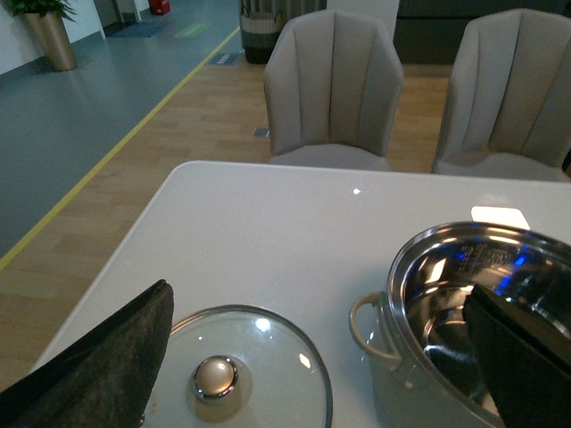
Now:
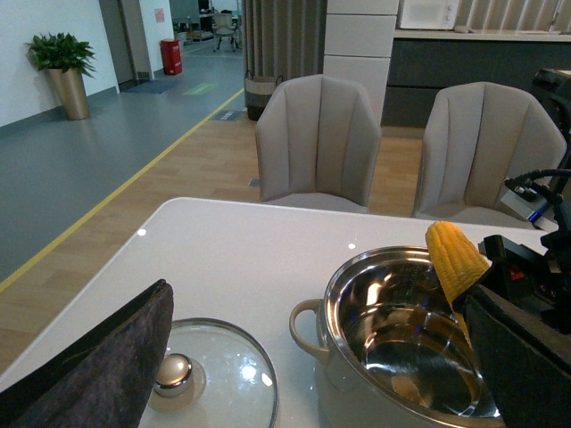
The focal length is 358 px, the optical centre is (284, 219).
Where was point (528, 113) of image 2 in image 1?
[569, 45]
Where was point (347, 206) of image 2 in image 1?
[365, 158]
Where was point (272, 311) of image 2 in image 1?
[310, 291]
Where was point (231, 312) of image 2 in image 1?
[265, 293]
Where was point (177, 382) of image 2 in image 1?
[224, 391]
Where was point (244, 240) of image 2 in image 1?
[268, 208]
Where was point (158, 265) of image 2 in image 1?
[178, 241]
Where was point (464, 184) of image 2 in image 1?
[490, 128]
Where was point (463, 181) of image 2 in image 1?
[489, 125]
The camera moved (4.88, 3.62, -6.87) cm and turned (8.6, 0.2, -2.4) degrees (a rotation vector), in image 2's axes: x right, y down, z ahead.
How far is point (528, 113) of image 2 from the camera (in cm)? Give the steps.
Match in image 1: (569, 45)
Lens distortion: small
Without the rotation = (569, 45) rotated by (-8.6, -0.2, 2.4) degrees = (557, 119)
Shift in x = 557 - 528 = 29 px
Pixels from centre = 557 - 284 = 273 px
Depth = (focal length * move right - pixels from centre * move ahead) / shift = (358 * 4.88 - 273 * (-6.87)) / 29 = (1747.04 - (-1875.51)) / 29 = 3622.55 / 29 = 124.9 cm
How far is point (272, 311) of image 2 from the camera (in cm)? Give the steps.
Match in image 1: (310, 291)
Lens distortion: small
Without the rotation = (310, 291) rotated by (-8.6, -0.2, 2.4) degrees = (306, 350)
Shift in y = 350 - 311 = 39 px
Pixels from centre = 350 - 219 = 131 px
Depth = (focal length * move down - pixels from centre * move ahead) / shift = (358 * 3.62 - 131 * (-6.87)) / 39 = (1295.96 - (-899.97)) / 39 = 2195.93 / 39 = 56.3 cm
